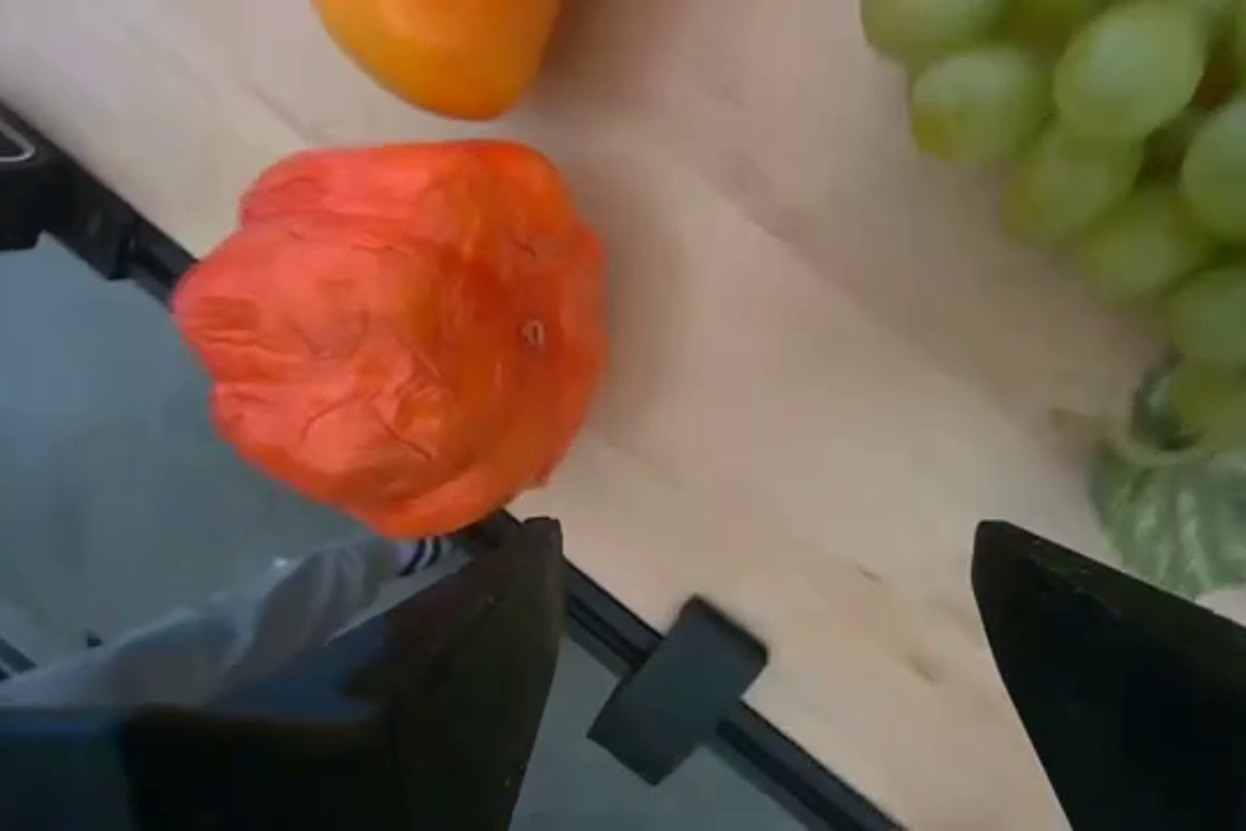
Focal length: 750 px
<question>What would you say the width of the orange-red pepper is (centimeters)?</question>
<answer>Around 7.6 cm across.</answer>
